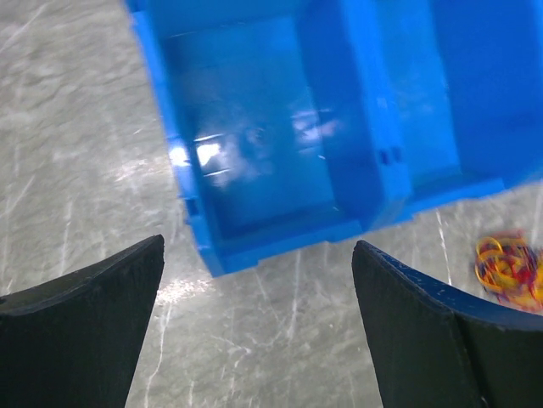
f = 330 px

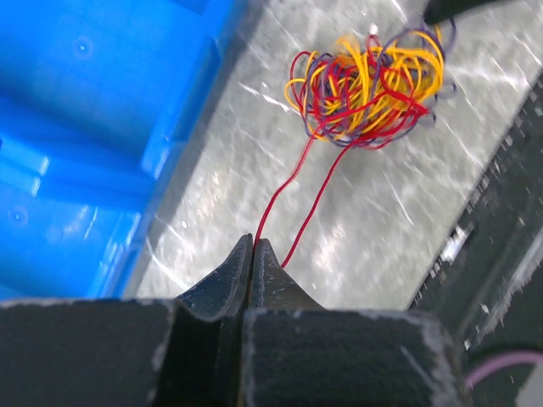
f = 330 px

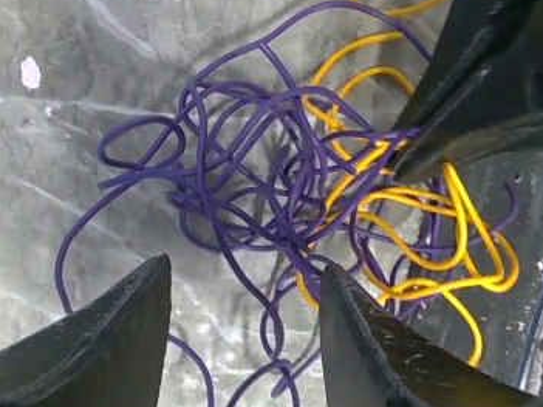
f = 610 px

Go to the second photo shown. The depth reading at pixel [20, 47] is 0.268 m.
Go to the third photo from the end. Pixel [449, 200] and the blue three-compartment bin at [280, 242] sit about 0.169 m from each other.
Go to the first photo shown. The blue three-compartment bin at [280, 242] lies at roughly 0.292 m from the camera.
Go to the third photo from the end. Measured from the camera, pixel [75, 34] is 0.305 m away.
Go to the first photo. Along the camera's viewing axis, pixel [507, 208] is 0.388 m out.
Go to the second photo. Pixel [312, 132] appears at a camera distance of 0.271 m.
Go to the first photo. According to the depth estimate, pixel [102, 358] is 0.097 m from the camera.
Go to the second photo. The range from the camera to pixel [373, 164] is 0.273 m.
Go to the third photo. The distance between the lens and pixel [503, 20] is 0.119 m.
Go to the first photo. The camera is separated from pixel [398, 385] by 0.095 m.
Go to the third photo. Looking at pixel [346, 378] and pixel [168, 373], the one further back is pixel [168, 373].
